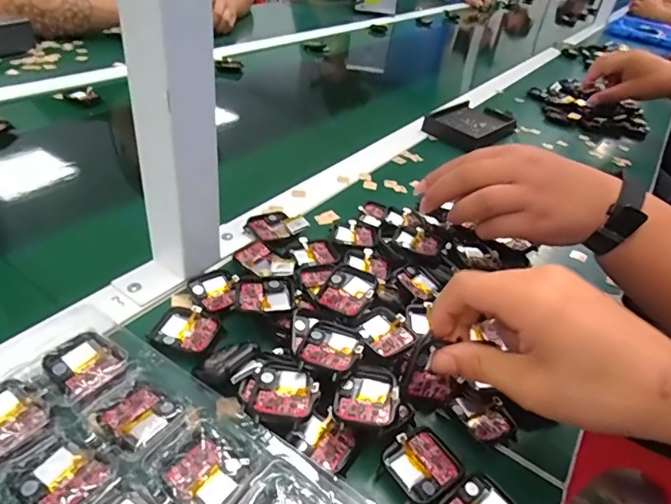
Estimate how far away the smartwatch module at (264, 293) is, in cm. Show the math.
Endpoints: (236, 297), (293, 295)
Real size ~ 4.3 cm
Size in pixels = sqrt((293 - 236)**2 + (297 - 295)**2) = 57 px
Focal length ~ 480 px
Depth = focal length * real size / size in pixels = 480 * 4.3 / 57 = 36.2 cm
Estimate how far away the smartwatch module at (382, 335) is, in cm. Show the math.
Endpoints: (373, 309), (399, 353)
Real size ~ 3.7 cm
Size in pixels = sqrt((399 - 373)**2 + (353 - 309)**2) = 51 px
Depth = focal length * real size / size in pixels = 480 * 3.7 / 51 = 34.8 cm
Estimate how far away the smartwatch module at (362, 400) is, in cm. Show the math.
Endpoints: (333, 400), (400, 400)
Real size ~ 4.1 cm
Size in pixels = 400 - 333 = 67 px
Depth = focal length * real size / size in pixels = 480 * 4.1 / 67 = 29.4 cm
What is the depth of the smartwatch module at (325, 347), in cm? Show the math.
Endpoints: (303, 339), (359, 358)
Real size ~ 3.9 cm
Size in pixels = sqrt((359 - 303)**2 + (358 - 339)**2) = 59 px
Depth = focal length * real size / size in pixels = 480 * 3.9 / 59 = 31.7 cm
